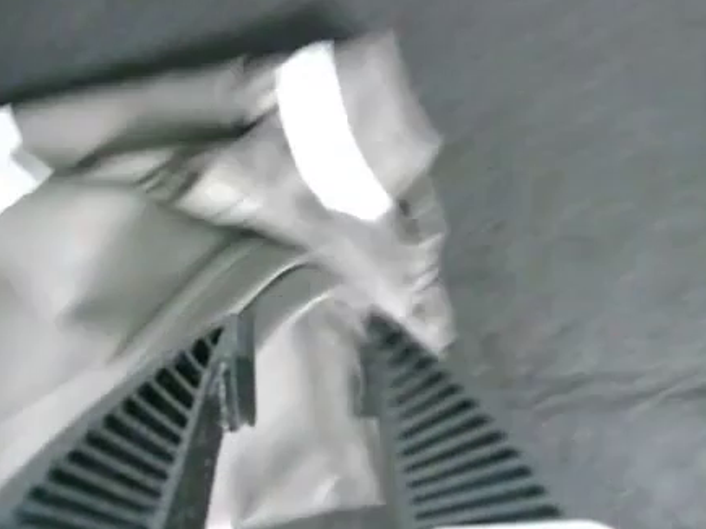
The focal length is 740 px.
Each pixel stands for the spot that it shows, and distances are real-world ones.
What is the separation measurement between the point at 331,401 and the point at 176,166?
83 mm

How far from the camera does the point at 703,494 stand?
9.21 inches

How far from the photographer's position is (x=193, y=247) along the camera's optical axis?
8.42 inches

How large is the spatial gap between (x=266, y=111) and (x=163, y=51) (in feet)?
0.131

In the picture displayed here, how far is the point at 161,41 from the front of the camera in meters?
0.217

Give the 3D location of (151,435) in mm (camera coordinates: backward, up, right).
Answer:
(-97, -22, -26)

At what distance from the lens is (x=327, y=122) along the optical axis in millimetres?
208

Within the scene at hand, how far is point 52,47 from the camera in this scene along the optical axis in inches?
8.53

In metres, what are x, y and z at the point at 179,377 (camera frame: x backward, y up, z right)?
(-0.110, -0.017, -0.026)

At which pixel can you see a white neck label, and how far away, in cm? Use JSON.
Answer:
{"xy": [331, 132], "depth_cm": 20.8}

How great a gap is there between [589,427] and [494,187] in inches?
3.11

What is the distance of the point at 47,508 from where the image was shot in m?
0.083

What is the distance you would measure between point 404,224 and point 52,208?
0.103m

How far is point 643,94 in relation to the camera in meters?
0.224

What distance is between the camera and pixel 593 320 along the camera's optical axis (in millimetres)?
230
